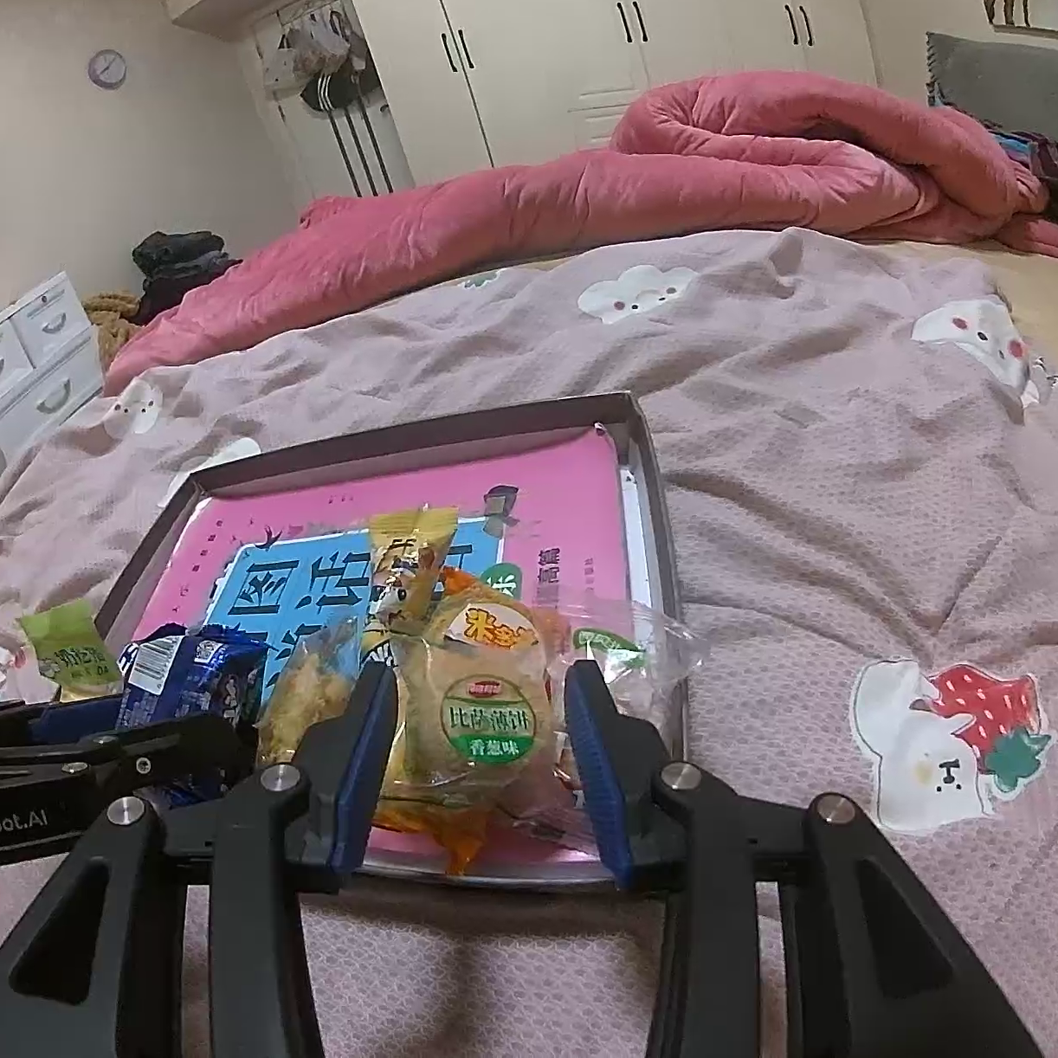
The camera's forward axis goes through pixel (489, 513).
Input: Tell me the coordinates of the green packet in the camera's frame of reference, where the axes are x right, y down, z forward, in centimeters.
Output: (-18.8, 5.5, 18.6)
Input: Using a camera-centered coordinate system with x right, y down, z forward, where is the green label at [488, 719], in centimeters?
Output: (0.1, 4.6, 13.0)
